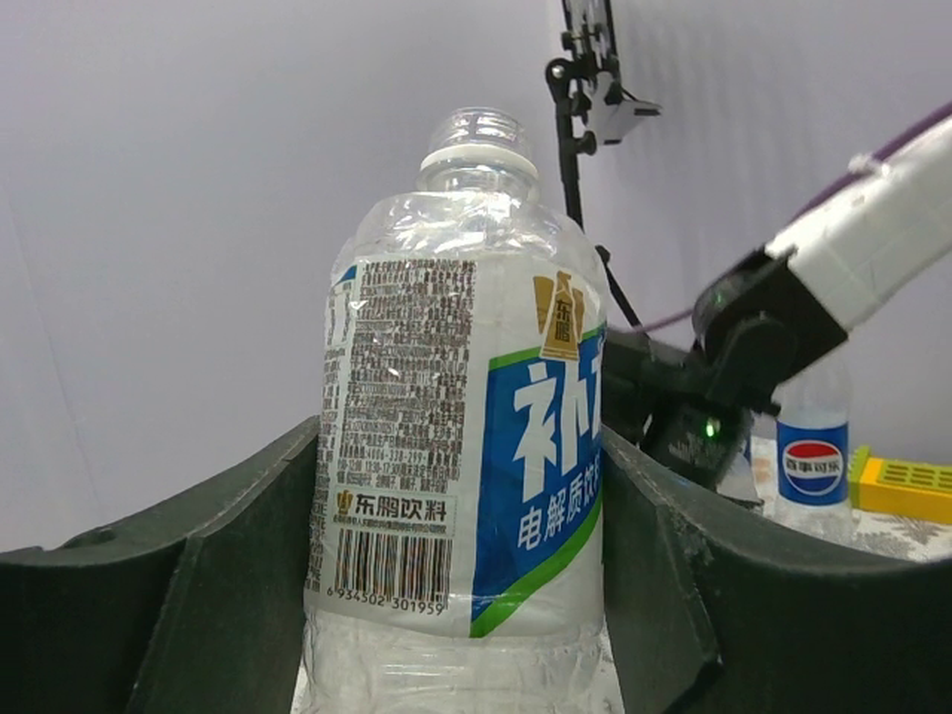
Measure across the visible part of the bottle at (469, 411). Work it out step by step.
Physical size: about 5.5 cm
Edges: (323, 410), (598, 413)
Size in the image = sqrt((598 - 323)^2 + (413 - 410)^2) = 275 px
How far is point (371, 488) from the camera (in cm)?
10.7
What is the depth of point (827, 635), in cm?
5.2
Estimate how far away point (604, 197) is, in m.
0.954
